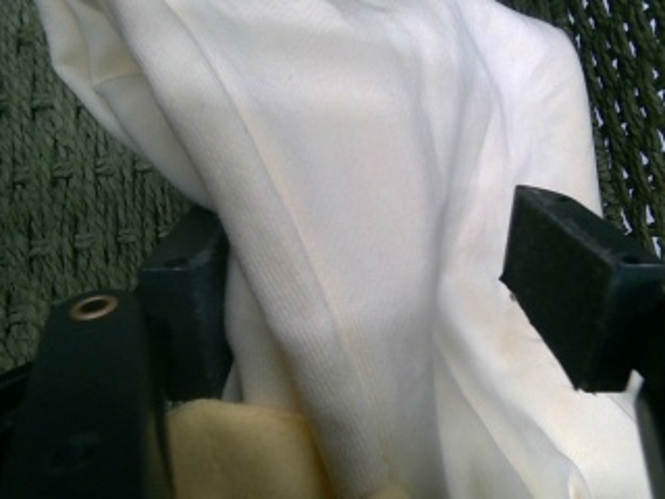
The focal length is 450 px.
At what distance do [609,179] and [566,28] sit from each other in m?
0.079

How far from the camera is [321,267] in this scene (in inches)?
3.30

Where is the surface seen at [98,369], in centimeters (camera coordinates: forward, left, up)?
(6.3, 3.2, -1.6)

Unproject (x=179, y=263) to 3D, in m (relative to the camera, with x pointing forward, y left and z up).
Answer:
(0.080, 0.026, -0.002)

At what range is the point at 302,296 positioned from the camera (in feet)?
0.266

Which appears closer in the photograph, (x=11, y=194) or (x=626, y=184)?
(x=11, y=194)

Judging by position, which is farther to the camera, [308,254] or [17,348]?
[17,348]

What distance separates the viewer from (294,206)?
84 mm

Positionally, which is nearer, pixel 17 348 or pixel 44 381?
pixel 44 381

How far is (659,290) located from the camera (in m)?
0.075

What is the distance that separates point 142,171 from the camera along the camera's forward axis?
16.7cm

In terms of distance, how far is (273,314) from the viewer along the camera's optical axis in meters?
0.081

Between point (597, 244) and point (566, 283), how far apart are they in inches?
0.40

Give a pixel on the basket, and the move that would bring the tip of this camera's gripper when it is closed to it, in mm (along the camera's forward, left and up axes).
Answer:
[13,188], offset (51, 119, 16)

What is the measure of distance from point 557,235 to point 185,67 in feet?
0.255

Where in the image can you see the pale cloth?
(366, 208)

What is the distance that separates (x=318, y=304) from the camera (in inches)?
3.22

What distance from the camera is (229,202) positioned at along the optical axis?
0.082 meters

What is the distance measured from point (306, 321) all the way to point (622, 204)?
0.171 m
